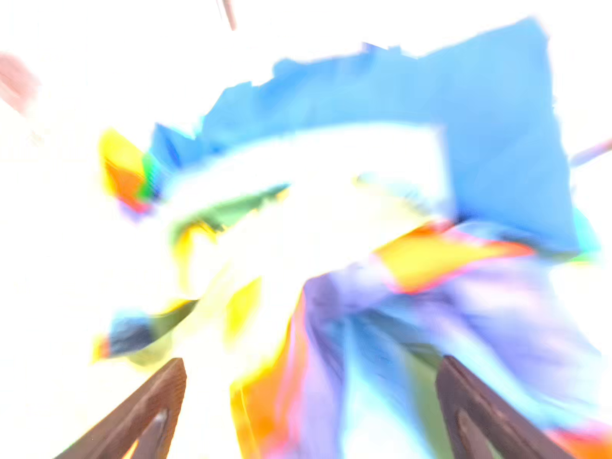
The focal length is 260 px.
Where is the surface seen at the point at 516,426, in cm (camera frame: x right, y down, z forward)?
(5.2, 4.5, 6.4)

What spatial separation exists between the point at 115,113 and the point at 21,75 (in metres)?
0.125

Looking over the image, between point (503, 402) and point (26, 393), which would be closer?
point (503, 402)

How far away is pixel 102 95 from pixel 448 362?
1.373ft

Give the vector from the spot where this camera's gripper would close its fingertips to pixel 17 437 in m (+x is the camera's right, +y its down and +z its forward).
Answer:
(-0.281, 0.138, 0.159)

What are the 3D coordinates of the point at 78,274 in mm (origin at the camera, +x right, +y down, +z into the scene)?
(-244, 45, 279)

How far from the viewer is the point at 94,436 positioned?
0.203 ft

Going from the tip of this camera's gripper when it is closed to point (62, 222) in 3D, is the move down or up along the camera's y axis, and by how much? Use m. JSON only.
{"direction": "up", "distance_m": 0.056}

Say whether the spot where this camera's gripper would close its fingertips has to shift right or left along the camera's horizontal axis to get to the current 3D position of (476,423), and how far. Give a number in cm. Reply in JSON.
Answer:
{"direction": "right", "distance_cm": 4.8}

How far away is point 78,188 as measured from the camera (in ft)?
0.962

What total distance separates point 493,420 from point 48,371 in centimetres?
37.7

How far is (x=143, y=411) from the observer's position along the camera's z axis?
0.242 feet

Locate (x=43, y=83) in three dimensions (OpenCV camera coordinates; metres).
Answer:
(-0.318, -0.164, 0.311)

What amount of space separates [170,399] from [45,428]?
29.8 centimetres

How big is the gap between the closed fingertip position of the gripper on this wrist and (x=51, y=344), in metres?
0.320

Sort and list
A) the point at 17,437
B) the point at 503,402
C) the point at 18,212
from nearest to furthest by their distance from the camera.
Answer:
the point at 503,402 < the point at 17,437 < the point at 18,212

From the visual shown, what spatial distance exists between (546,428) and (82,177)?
0.444m

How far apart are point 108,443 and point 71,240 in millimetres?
309

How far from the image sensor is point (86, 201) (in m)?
0.291

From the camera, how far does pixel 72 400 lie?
0.856ft

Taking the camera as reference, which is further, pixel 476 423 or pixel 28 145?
pixel 28 145

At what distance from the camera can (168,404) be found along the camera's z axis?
0.087 m

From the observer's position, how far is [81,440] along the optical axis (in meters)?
0.061

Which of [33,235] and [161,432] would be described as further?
[33,235]

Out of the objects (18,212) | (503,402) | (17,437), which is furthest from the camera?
(18,212)

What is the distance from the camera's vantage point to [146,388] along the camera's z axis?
7.7 cm

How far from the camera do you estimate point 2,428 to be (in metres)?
0.256
